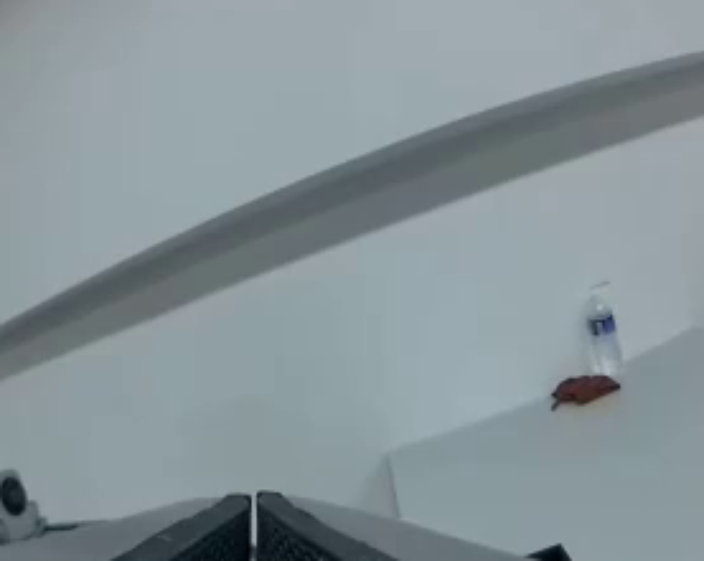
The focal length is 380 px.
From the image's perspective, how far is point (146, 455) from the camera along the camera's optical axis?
90.9 cm

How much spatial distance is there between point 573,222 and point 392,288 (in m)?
0.491

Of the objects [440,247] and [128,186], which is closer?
[128,186]

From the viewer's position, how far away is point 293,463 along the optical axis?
93.0 centimetres

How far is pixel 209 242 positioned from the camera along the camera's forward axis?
0.908 metres

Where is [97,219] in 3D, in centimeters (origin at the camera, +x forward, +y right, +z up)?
(77.8, -59.4, 15.9)

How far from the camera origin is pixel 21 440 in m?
0.883

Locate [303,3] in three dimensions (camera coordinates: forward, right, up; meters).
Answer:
(0.798, -0.077, 0.642)

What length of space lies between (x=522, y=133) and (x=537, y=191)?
148 millimetres

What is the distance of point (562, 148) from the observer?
96.2cm

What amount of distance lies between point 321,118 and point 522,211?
530mm

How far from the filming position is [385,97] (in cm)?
80.8

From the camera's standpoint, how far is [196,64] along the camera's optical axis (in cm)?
78.5

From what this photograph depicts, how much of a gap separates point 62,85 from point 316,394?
1.064 metres

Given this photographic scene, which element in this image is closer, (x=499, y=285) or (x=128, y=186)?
(x=128, y=186)

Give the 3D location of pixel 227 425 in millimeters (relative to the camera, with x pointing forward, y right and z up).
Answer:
(920, -312, -380)

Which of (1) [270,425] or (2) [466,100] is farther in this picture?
(1) [270,425]

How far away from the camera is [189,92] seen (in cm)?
78.4

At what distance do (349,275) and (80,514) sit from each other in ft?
3.748

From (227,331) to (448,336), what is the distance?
0.542 meters

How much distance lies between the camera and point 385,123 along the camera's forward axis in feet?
2.648
